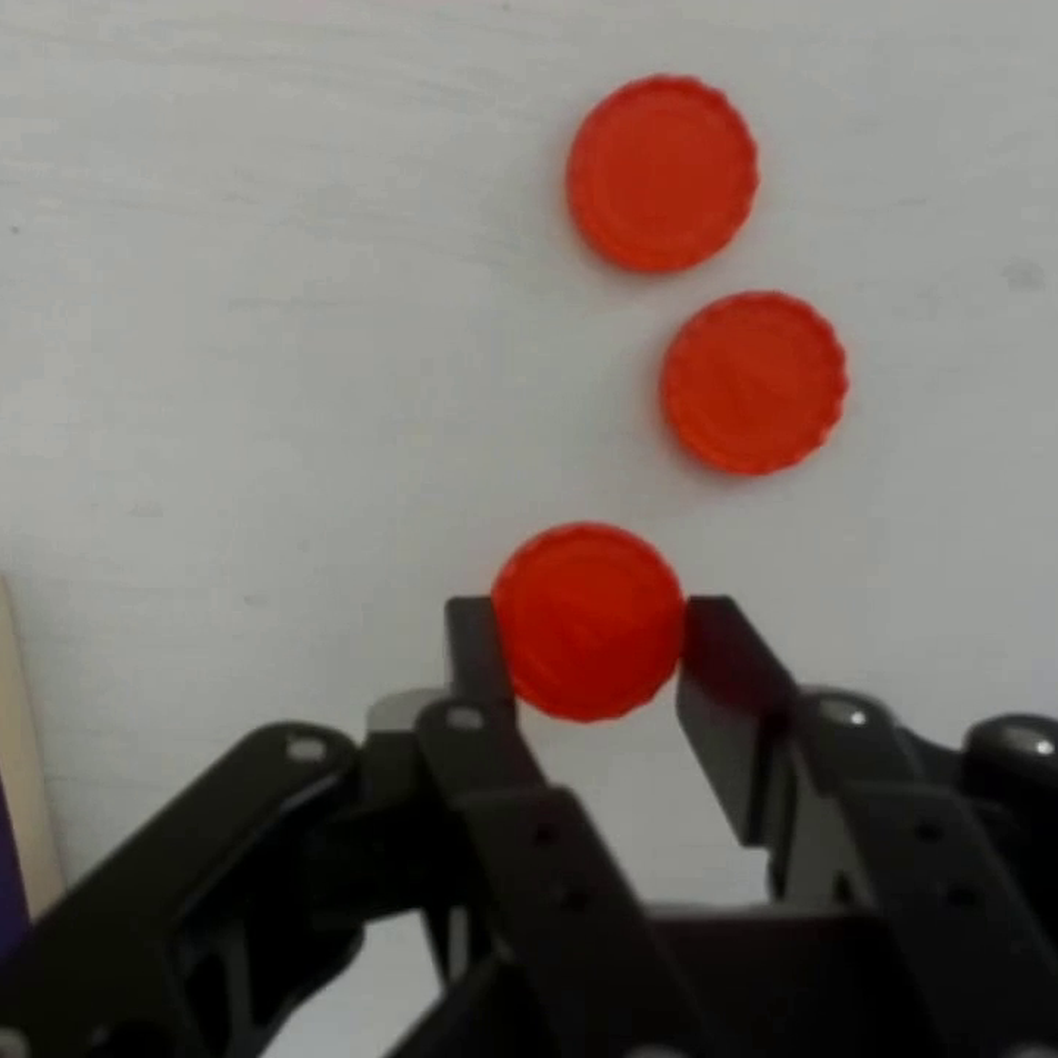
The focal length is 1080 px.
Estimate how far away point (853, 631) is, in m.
0.202
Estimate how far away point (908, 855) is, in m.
0.094
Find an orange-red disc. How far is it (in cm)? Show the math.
Location: (753, 387)
Endpoints: (661, 383), (847, 383)
Span in the image = 847 - 661 = 186 px
Actual span ~ 3.2 cm
Distance from the camera = focal length * actual span / span in the image = 1080 * 3.2 / 186 = 18.6 cm
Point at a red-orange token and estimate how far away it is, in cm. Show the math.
Location: (661, 163)
Endpoints: (578, 224), (744, 124)
Span in the image = sqrt((744 - 578)**2 + (224 - 124)**2) = 194 px
Actual span ~ 3.2 cm
Distance from the camera = focal length * actual span / span in the image = 1080 * 3.2 / 194 = 17.8 cm
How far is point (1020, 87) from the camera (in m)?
0.185
